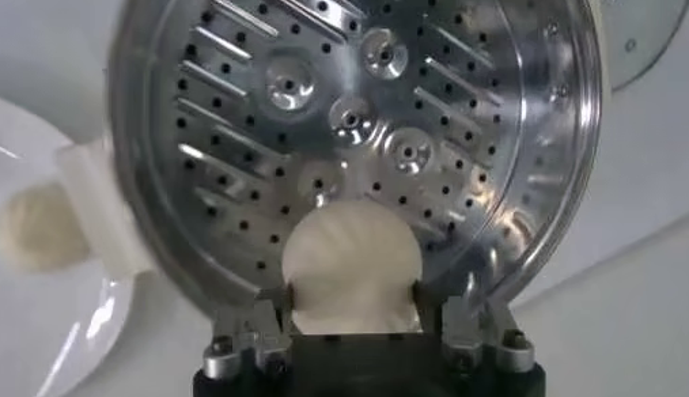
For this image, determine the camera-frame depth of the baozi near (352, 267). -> ~22.8 cm.
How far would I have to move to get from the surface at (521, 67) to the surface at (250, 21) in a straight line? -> ~20.2 cm.
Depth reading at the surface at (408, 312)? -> ~23.1 cm.
